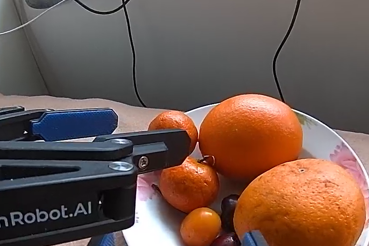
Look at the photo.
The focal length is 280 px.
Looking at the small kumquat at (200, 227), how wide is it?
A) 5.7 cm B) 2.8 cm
B) 2.8 cm
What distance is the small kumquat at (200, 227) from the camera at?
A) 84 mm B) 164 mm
B) 164 mm
